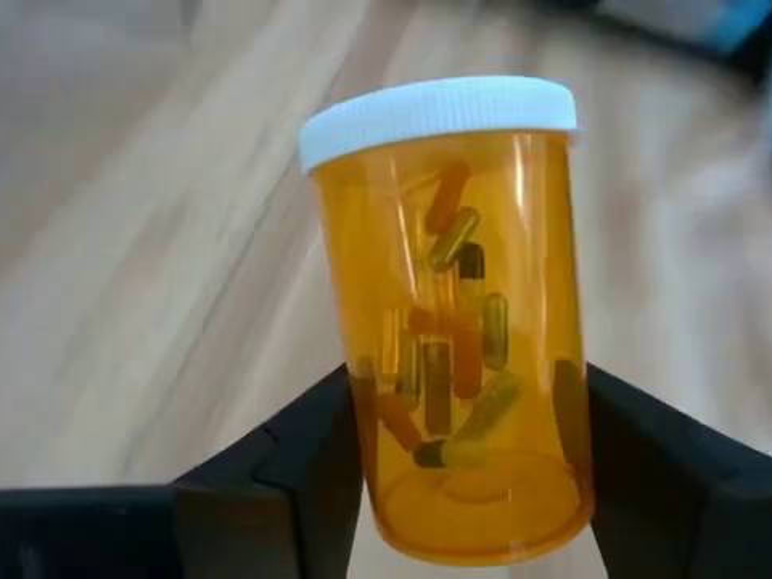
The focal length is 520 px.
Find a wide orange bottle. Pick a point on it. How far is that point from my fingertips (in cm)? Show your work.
Where the fingertips would meet: at (462, 385), depth ≈ 11.0 cm
Wide orange bottle: at (435, 158), depth ≈ 7.2 cm
Ahead = object depth − fingertip depth = 7.2 − 11.0 = -3.8 cm
Right of the fingertips ≈ -0.7 cm
Down from the fingertips ≈ -3.8 cm
Total distance = √(ahead² + right² + down²) = √((-3.8)² + (-0.7)² + (-3.8)²) = 5.4 cm
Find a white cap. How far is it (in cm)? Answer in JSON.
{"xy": [470, 103], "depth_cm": 7.0}
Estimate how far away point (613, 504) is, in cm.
8.1
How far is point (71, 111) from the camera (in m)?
0.31
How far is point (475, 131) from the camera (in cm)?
7.1
